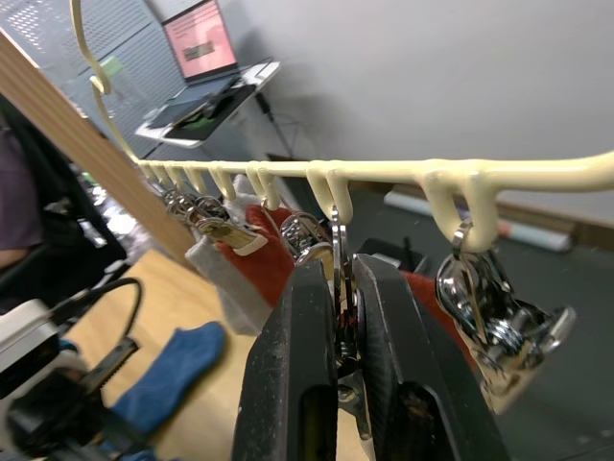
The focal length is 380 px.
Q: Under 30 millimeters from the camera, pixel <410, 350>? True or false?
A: False.
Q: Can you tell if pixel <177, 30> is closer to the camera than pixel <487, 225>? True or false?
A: False.
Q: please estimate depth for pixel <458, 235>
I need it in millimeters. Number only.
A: 89
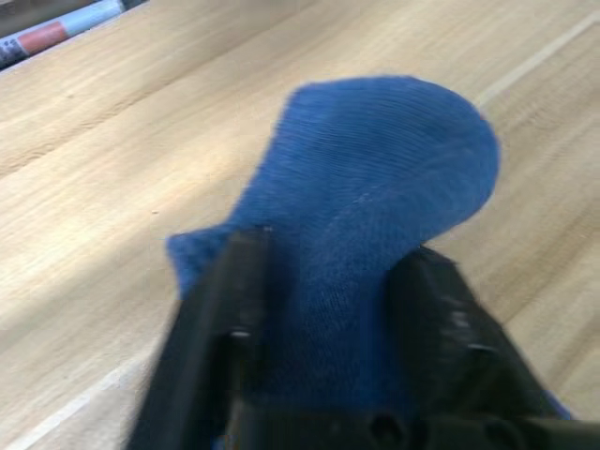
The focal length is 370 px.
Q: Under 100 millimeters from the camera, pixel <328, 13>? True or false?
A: False.
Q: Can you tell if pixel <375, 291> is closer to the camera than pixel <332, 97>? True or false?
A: True.
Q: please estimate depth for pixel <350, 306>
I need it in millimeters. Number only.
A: 79
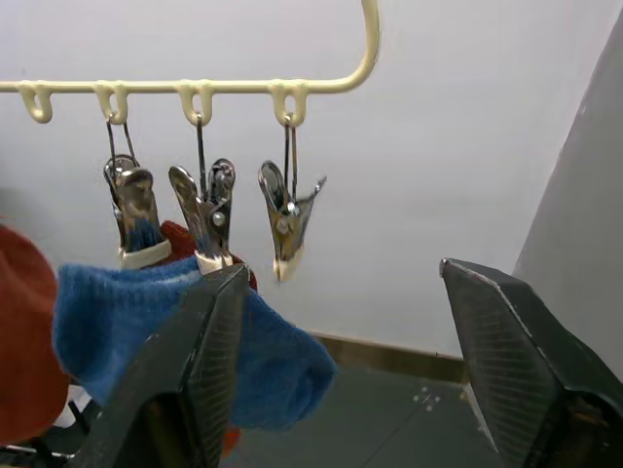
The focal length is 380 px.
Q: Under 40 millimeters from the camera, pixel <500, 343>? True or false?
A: False.
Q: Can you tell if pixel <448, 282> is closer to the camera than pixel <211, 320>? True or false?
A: False.
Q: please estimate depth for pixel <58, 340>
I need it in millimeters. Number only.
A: 169
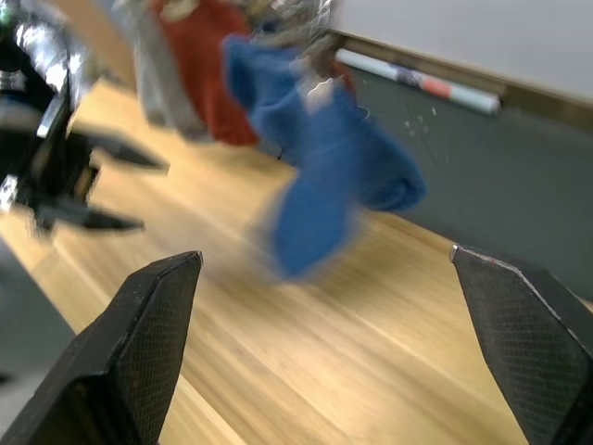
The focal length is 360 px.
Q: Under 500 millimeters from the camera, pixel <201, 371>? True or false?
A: True.
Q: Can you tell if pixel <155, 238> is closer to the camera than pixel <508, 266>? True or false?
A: False.
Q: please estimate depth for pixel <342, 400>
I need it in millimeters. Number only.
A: 297
